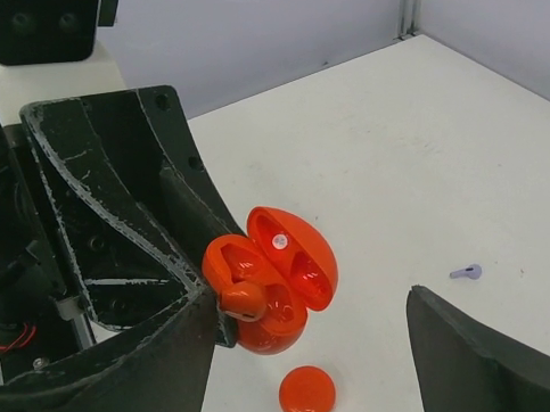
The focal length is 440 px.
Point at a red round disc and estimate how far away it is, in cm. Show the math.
Location: (306, 394)
Endpoints: (279, 394), (335, 394)
Size in pixels = 335 - 279 = 56 px
Actual size ≈ 4.8 cm
Distance = focal length * actual size / size in pixels = 440 * 4.8 / 56 = 37.7 cm
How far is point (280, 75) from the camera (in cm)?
83.0
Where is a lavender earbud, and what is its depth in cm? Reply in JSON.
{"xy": [466, 272], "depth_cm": 46.7}
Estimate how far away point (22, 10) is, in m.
0.17
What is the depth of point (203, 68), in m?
0.74
